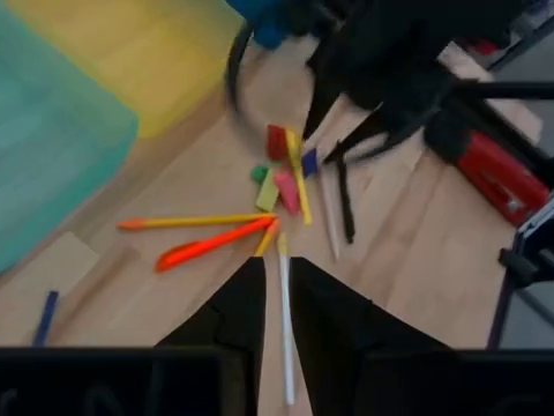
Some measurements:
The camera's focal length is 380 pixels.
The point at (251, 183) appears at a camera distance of four hundred thirty-eight millimetres.
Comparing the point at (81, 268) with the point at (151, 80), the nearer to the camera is the point at (81, 268).
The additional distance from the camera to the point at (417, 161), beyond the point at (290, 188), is one hundred thirty-one millimetres.
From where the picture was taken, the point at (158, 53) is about four hundred forty-eight millimetres away.
